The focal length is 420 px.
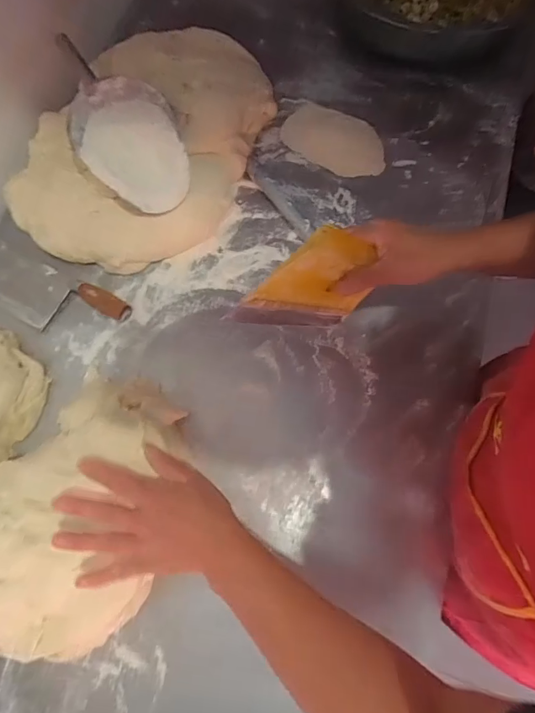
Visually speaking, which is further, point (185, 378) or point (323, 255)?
point (185, 378)

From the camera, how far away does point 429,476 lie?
1.793 ft

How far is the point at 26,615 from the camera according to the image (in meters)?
0.45

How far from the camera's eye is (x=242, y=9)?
765 mm

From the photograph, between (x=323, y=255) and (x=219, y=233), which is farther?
(x=219, y=233)

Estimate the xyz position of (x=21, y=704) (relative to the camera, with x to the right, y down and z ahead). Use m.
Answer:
(-0.279, 0.388, 0.515)

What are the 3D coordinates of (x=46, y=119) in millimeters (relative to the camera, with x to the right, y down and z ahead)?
(-372, -399, 650)

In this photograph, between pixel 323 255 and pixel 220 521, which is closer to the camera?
pixel 323 255

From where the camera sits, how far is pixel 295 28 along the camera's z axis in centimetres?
74.7

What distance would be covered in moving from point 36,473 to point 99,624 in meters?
0.17

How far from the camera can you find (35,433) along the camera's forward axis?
588mm

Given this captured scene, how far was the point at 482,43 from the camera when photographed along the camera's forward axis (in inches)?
24.92

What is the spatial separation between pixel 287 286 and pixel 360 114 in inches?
19.38

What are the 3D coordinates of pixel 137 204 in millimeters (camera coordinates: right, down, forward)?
(-184, -217, 564)

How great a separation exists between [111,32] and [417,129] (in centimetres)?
64.0

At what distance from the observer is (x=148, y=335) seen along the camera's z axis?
60.7 cm

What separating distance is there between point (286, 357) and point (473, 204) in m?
0.38

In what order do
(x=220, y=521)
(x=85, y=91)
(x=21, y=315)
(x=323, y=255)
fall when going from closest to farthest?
(x=323, y=255)
(x=220, y=521)
(x=85, y=91)
(x=21, y=315)

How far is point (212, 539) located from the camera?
393 millimetres

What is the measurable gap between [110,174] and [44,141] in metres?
0.20

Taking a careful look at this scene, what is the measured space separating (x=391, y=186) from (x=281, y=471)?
18.63 inches

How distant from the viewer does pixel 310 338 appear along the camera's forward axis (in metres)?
0.60

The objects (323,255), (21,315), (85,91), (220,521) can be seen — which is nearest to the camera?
(323,255)
